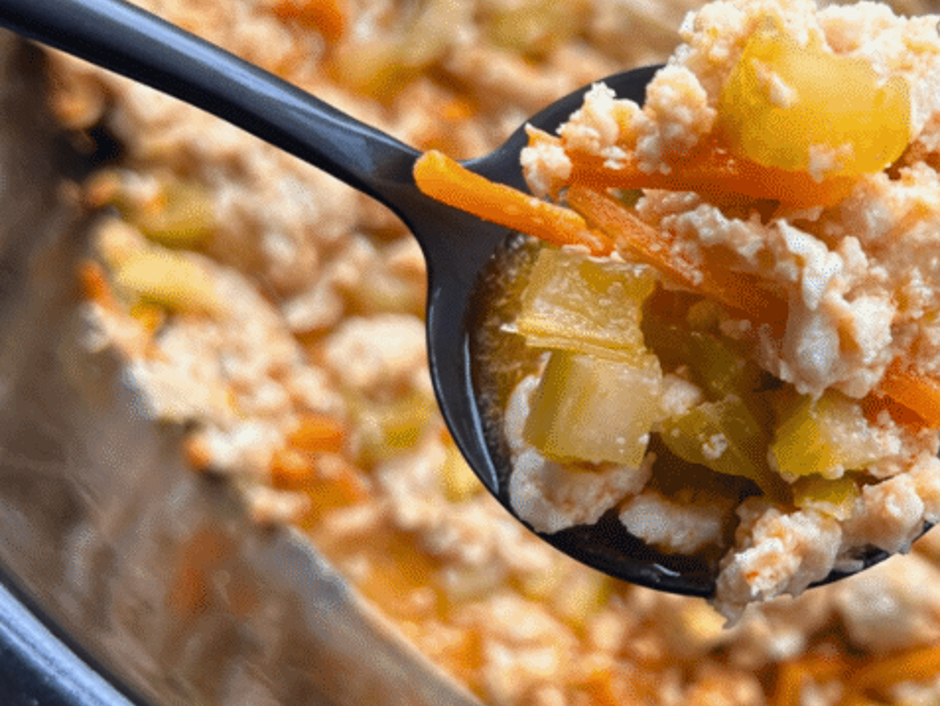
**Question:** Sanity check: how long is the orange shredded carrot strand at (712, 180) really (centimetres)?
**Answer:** 2.9 cm

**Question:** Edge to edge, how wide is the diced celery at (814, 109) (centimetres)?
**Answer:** 1.2 cm

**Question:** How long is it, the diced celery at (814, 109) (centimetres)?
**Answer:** 2.0 cm

